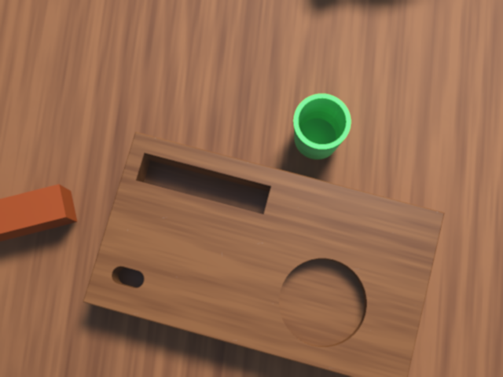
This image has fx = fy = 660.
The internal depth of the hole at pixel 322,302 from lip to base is 1.0 centimeters.
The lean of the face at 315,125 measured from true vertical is 90 degrees.
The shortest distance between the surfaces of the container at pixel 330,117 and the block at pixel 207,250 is 1.5 centimeters.
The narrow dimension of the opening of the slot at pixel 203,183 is 1.7 centimeters.
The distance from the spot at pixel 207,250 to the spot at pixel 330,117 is 10.8 centimeters.
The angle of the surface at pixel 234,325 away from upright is 90 degrees.
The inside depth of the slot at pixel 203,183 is 2.1 centimeters.
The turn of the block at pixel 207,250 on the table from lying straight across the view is 15 degrees.
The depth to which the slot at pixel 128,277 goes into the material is 1.8 centimeters.
